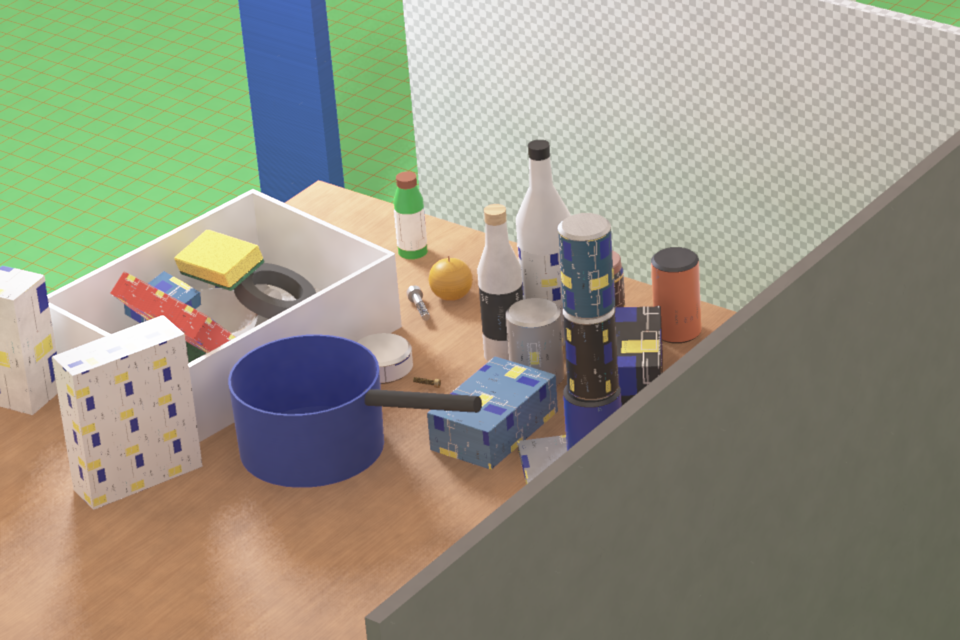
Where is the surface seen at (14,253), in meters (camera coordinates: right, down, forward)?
(-0.959, -0.137, 6.514)

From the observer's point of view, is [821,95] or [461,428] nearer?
[461,428]

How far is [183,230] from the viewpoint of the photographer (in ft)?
14.850

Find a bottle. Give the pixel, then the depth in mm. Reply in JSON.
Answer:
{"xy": [409, 217], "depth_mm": 4607}

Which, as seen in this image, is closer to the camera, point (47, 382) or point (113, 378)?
point (113, 378)

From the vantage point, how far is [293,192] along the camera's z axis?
6381 mm

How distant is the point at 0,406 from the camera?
14.342ft

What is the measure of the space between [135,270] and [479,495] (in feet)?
2.244

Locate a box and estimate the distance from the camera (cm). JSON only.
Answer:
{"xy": [127, 411], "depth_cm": 410.3}

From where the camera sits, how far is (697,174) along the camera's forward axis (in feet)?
15.515

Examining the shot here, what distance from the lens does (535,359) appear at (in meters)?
4.280

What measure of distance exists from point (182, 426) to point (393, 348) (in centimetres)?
35.5

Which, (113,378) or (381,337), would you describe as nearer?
(113,378)

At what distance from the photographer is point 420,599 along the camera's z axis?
10.820ft

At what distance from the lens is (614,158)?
4819mm

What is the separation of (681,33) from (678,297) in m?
0.473

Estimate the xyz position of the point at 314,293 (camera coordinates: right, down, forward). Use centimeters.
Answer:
(-23.5, -3.8, 448.6)

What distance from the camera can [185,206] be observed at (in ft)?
21.774

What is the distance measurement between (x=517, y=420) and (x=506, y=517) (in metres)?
0.791
